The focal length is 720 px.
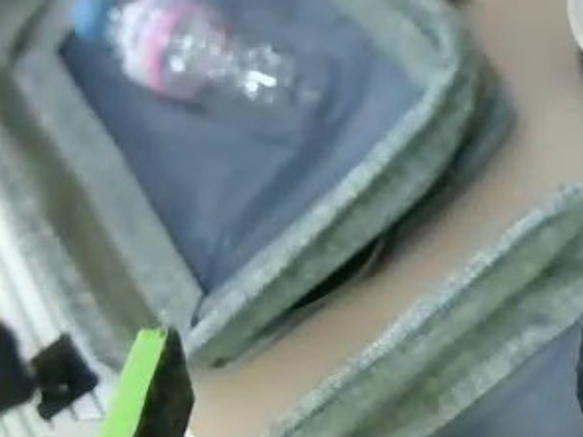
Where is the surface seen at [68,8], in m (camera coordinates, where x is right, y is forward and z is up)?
(-0.153, 0.459, 0.138)

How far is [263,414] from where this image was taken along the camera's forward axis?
37.7 cm

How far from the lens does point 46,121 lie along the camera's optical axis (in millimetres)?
449

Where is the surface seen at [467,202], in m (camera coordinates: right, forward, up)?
(0.086, 0.345, 0.007)

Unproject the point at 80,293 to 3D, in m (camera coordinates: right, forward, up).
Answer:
(-0.103, 0.342, -0.038)

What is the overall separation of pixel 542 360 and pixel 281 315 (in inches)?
4.89

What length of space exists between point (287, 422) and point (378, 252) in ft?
0.303

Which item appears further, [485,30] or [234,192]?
[234,192]

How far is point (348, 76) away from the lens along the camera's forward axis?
14.72 inches

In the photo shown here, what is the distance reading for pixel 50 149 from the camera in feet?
1.426

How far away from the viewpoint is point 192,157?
0.412 m

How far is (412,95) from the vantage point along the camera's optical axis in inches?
13.82

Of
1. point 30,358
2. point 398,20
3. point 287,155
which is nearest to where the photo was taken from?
point 398,20

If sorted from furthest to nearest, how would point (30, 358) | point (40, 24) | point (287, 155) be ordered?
point (30, 358) > point (40, 24) > point (287, 155)

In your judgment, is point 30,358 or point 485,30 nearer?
point 485,30

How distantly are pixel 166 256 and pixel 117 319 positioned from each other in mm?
59

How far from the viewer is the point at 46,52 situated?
46.4 centimetres

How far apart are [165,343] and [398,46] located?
25.1 cm

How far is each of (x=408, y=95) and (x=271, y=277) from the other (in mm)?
127

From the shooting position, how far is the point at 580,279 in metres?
0.299

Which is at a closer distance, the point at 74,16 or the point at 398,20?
the point at 398,20

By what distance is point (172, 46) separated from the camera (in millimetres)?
369

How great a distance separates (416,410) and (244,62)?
0.639ft
